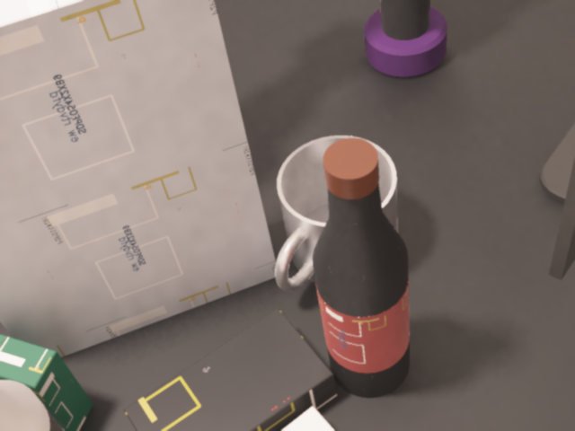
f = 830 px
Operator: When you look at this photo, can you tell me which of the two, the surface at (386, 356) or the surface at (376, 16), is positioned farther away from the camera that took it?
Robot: That would be the surface at (376, 16).
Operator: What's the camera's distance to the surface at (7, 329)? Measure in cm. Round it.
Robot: 61 centimeters from the camera.
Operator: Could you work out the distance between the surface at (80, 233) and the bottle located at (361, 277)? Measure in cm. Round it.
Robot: I get 20 centimeters.
